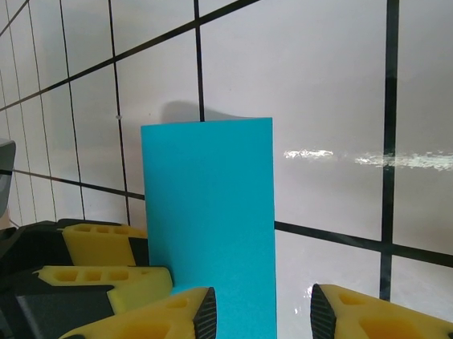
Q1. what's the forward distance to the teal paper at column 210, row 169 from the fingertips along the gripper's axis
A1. 3.3in.

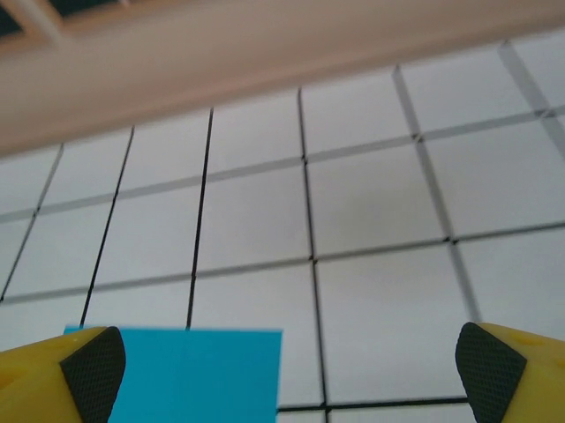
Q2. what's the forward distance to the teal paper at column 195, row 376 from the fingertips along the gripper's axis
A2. 3.9in.

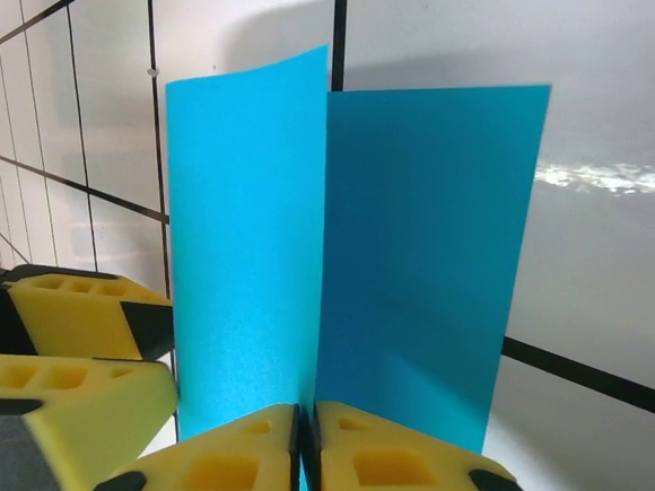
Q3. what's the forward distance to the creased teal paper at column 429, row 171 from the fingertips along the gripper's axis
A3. 0.8in.

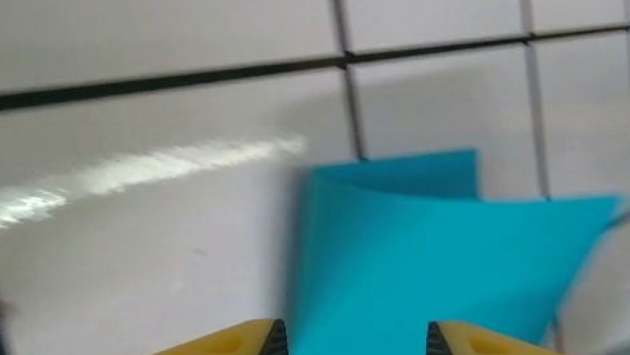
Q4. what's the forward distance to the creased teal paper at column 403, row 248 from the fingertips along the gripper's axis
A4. 2.0in.

